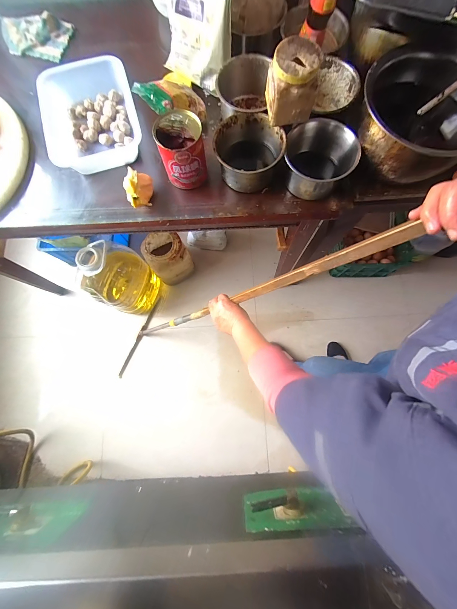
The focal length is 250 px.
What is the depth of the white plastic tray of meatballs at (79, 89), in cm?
62.7
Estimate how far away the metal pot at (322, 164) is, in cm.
56.5
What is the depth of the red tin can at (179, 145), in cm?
55.5
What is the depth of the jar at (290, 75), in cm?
48.3
